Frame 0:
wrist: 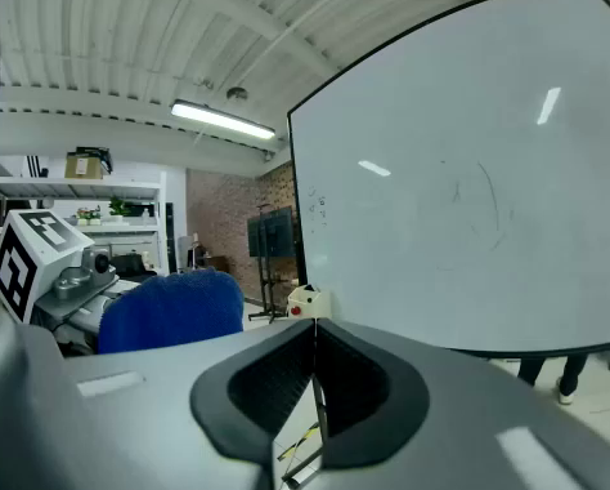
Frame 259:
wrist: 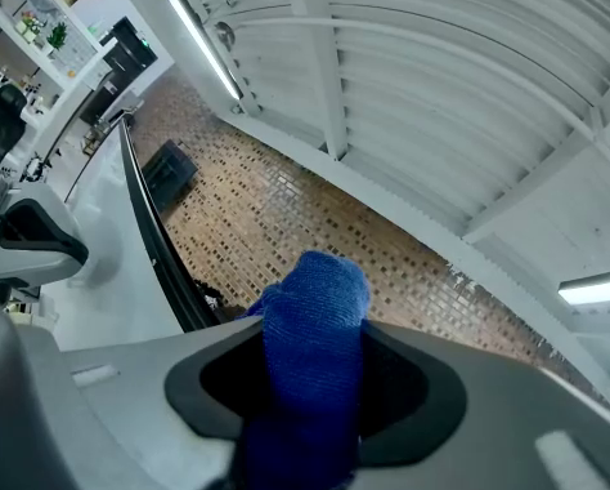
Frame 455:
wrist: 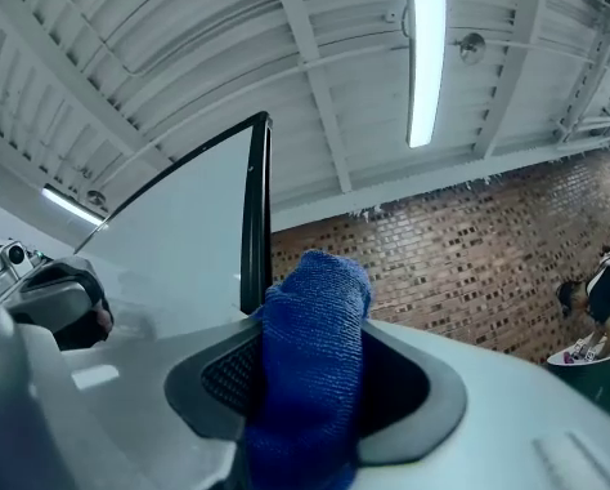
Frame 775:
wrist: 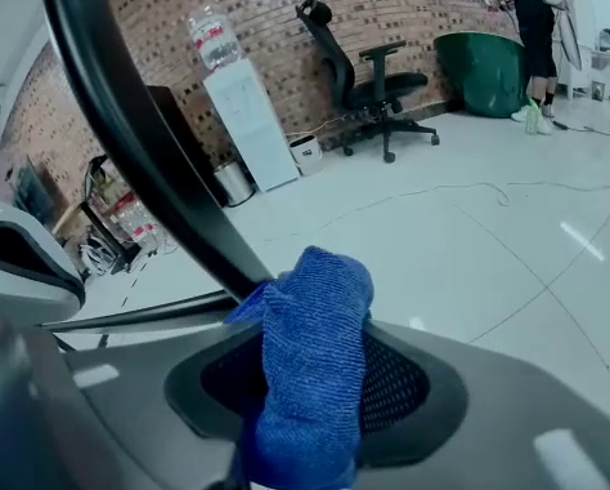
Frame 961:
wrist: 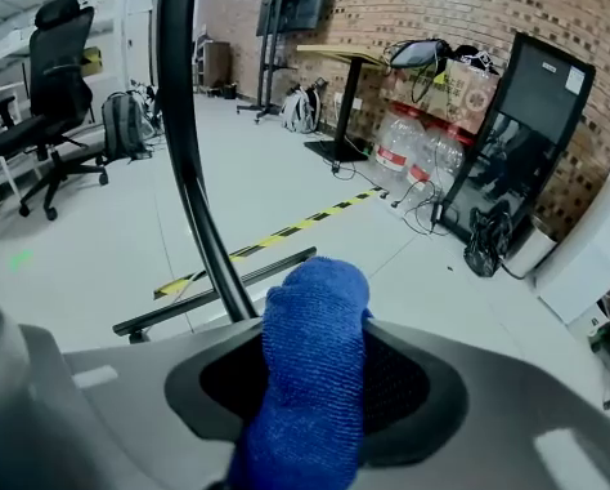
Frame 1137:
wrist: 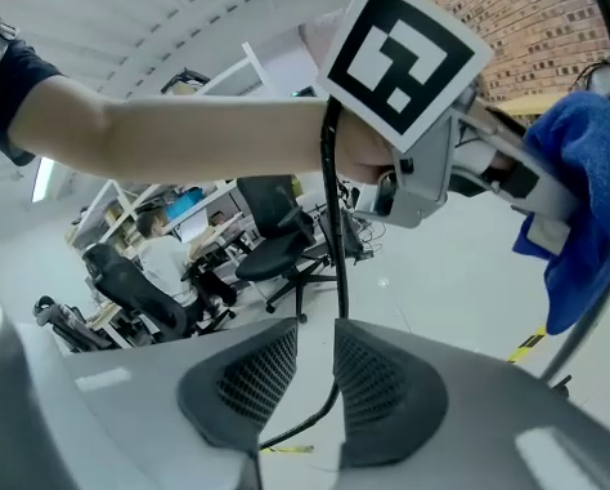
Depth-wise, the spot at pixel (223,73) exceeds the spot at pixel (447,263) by twenty-three centimetres.
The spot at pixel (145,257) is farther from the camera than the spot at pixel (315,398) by forty-four centimetres.
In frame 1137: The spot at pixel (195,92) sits one hundred thirty-nine centimetres from the camera.
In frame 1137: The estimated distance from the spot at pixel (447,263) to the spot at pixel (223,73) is two hundred ten centimetres.
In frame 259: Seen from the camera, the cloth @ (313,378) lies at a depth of nine centimetres.
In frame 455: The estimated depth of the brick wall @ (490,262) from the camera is one hundred eighteen centimetres.
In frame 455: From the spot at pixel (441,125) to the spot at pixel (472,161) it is fifty-five centimetres.
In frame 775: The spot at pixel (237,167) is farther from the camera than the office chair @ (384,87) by forty-eight centimetres.
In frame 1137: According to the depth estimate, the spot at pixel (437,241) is one hundred thirteen centimetres from the camera.
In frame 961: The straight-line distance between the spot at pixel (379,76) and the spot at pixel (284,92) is one hundred twenty centimetres.
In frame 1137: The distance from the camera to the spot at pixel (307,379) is eighty-seven centimetres.
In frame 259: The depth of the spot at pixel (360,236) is one hundred fifty centimetres.
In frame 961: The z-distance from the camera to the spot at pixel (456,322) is fifty-one centimetres.
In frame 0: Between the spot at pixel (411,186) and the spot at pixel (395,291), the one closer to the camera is the spot at pixel (411,186).
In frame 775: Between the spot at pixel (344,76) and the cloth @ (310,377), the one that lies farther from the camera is the spot at pixel (344,76).
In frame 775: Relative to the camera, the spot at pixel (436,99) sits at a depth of one hundred eighteen centimetres.
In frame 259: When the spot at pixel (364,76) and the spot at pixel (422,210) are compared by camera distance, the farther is the spot at pixel (422,210).
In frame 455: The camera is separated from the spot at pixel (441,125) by one hundred twenty-nine centimetres.
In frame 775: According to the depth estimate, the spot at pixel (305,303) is eight centimetres from the camera.
